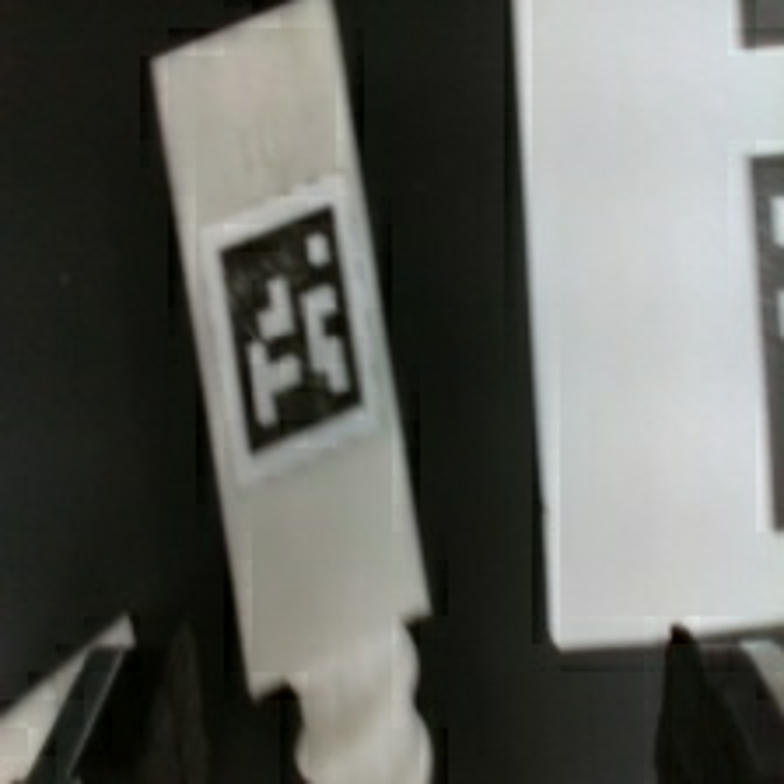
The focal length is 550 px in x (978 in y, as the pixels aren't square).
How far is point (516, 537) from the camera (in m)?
0.123
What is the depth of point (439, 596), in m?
0.122
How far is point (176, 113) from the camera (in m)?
0.094
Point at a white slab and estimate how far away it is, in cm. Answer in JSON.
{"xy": [323, 554], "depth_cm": 9.3}
